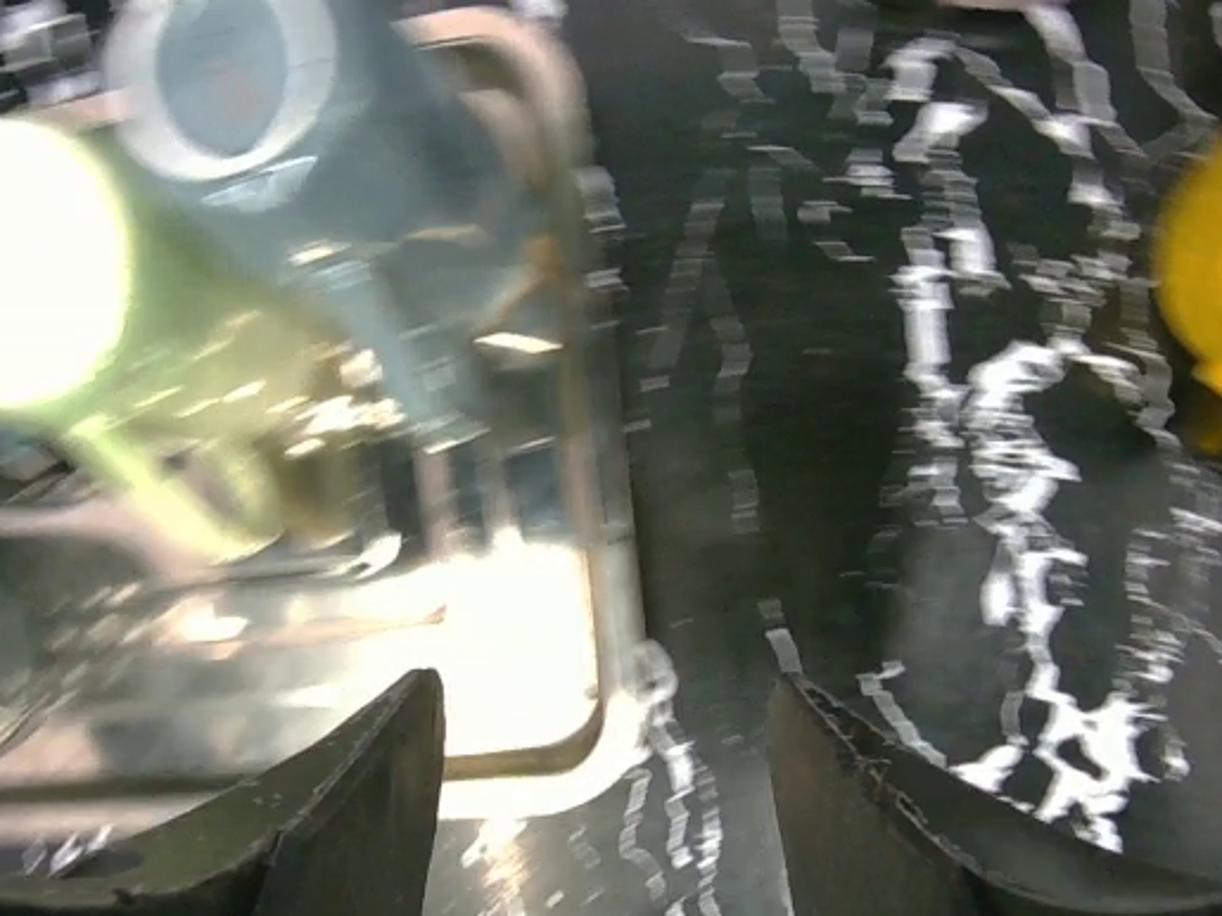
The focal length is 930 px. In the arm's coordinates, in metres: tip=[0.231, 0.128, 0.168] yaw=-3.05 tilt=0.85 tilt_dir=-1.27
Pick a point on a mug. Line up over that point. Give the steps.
Mug: at (46, 302)
Where the gripper would land: (722, 614)
Gap right in the image ≈ -0.161 m
Gap up in the image ≈ 0.086 m
Image right, in the arm's axes = (cos(yaw), sin(yaw)) = (cos(-3.05), sin(-3.05)) = (-0.996, -0.091)
Image up, in the arm's axes = (-sin(yaw), cos(yaw)) = (0.091, -0.996)
Move = gap right · image right + gap up · image up = -0.161 · (-0.996, -0.091) + 0.086 · (0.091, -0.996) = (0.168, -0.071) m
Goal = tip + move = (0.231, 0.128) + (0.168, -0.071) = (0.399, 0.057) m
Length of the move = √(0.168² + (-0.071)²) = 0.182 m
Lined up already (within 0.02 m)? 0.182 ≥ 0.02, so no
